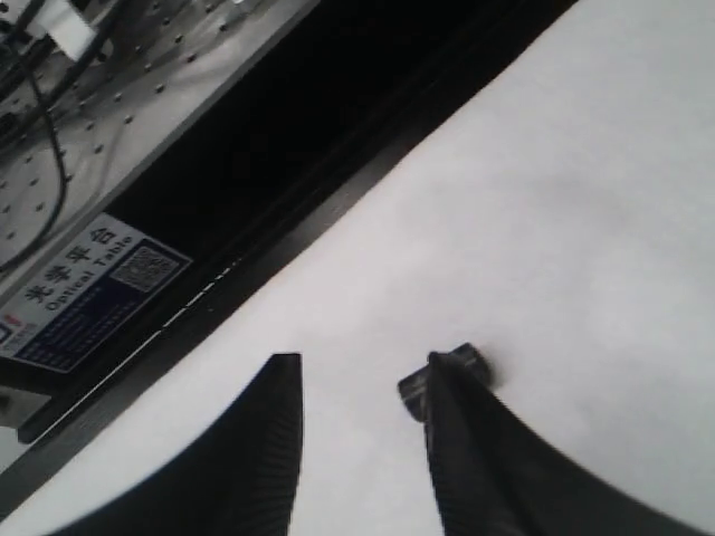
Along the camera's viewing axis, the spot at pixel 488,70 is 282 mm out.
The image puts the spot at pixel 48,239 at a depth of 305 mm.
Between the spot at pixel 683,511 and the spot at pixel 91,431, the one more in the foreground is the spot at pixel 683,511.
Seen from the camera, the spot at pixel 92,335 lies at a depth of 356 mm.
The image puts the spot at pixel 41,16 at a depth of 311 mm.
The spot at pixel 362,426 is at a depth of 234 mm.
